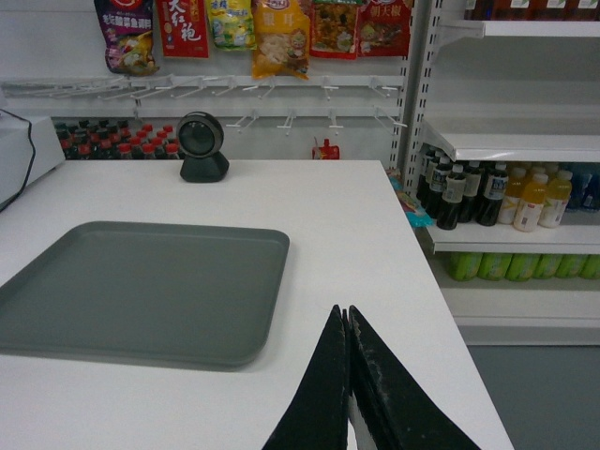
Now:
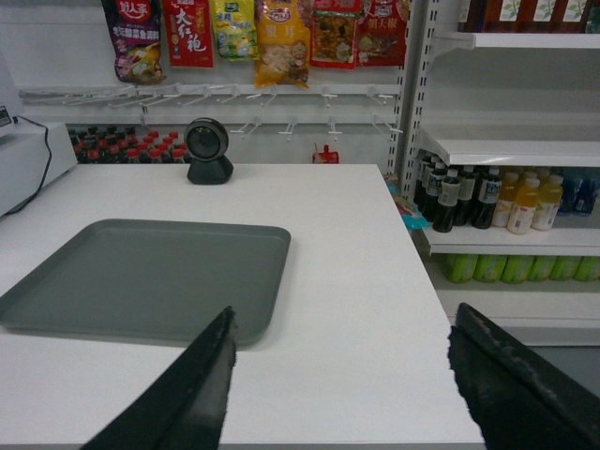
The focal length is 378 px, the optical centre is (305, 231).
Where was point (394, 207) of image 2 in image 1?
[399, 207]
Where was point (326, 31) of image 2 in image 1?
[327, 19]
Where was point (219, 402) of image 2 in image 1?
on the gripper
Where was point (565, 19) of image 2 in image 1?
[581, 5]
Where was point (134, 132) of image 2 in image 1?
[127, 126]
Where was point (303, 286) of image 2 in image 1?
[303, 296]
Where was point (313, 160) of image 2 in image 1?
[313, 155]
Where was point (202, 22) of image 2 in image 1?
[196, 9]
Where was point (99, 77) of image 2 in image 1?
[89, 68]
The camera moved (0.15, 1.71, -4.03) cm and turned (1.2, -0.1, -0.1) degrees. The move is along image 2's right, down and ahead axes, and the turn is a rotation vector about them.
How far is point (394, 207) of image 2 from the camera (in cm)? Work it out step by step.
Same point in image 1: (399, 207)
Lens distortion: small
Corrected for the turn = (399, 207) rotated by (-1.2, 0.1, 0.1) degrees = (400, 215)
Disparity in y = 215 - 207 = 8 px, too small to triangulate
Depth ~ 71.6 cm
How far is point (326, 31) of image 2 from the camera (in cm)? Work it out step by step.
Same point in image 1: (327, 19)
Lens distortion: small
Corrected for the turn = (327, 19) rotated by (-1.2, 0.1, 0.1) degrees = (328, 29)
Disparity in x = 328 - 326 = 2 px, too small to triangulate
Depth ~ 113.1 cm
